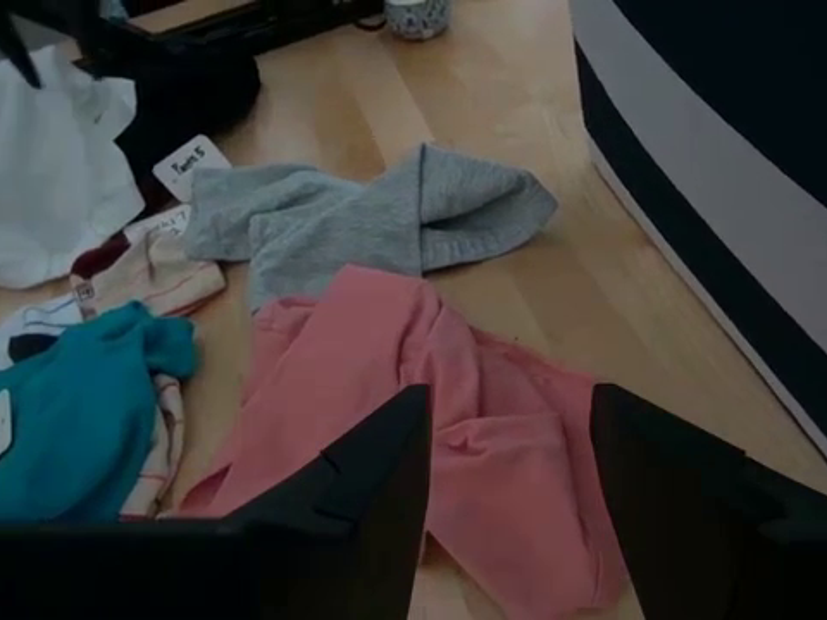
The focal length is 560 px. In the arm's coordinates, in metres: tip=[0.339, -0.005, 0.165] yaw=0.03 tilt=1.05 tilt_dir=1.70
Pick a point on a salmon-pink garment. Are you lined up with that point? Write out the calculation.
Salmon-pink garment: at (453, 396)
Where the gripper would land if it went straight down: (545, 582)
Gap right in the image: about -0.035 m
Gap up in the image: about 0.081 m
Image right, in the arm's axes = (cos(yaw), sin(yaw)) = (cos(0.03), sin(0.03)) = (1.000, 0.030)
Image up, in the arm's axes = (-sin(yaw), cos(yaw)) = (-0.030, 1.000)
Move = gap right * image right + gap up * image up = -0.035 * (1.000, 0.030) + 0.081 * (-0.030, 1.000) = (-0.037, 0.080) m
New position = tip + move = (0.339, -0.005) + (-0.037, 0.080) = (0.302, 0.075) m
Length of the move = sqrt((-0.037)^2 + 0.080^2) = 0.088 m
Lined up (within 0.02 m)? 0.088 >= 0.02, so no
